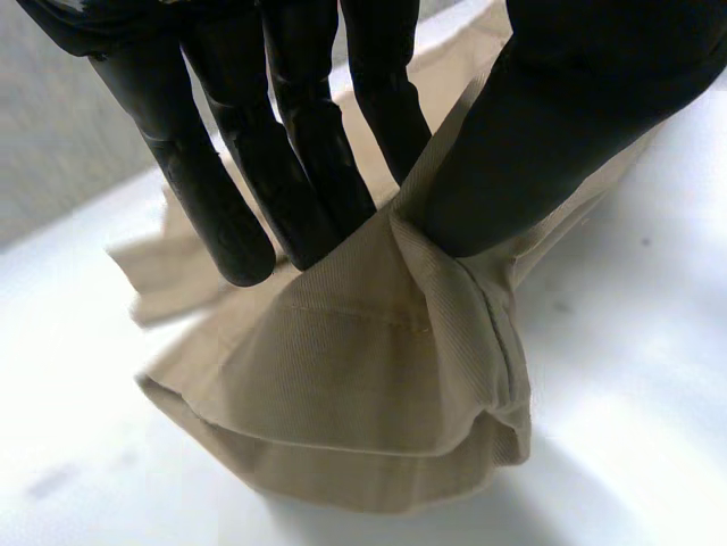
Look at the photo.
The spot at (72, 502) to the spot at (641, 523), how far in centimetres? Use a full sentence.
The spot at (72, 502) and the spot at (641, 523) are 25.1 cm apart.
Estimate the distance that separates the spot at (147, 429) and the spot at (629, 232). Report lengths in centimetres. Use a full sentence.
The Euclidean distance from the spot at (147, 429) to the spot at (629, 232) measures 27.6 cm.
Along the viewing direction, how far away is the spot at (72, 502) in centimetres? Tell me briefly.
The depth of the spot at (72, 502) is 22.1 cm.
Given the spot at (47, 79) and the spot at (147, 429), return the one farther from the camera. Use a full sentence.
In this photo, of the spot at (47, 79) and the spot at (147, 429), the more distant one is the spot at (47, 79).
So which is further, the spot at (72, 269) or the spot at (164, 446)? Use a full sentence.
Of the spot at (72, 269) and the spot at (164, 446), the one sitting further away is the spot at (72, 269).
